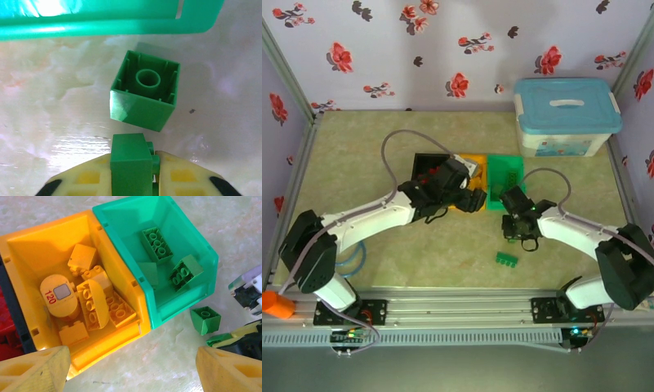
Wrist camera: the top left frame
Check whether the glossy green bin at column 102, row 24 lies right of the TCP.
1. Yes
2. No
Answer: 2. No
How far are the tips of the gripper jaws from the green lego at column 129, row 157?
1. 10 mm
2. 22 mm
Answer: 2. 22 mm
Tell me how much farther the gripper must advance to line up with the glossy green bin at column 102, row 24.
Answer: 7 mm
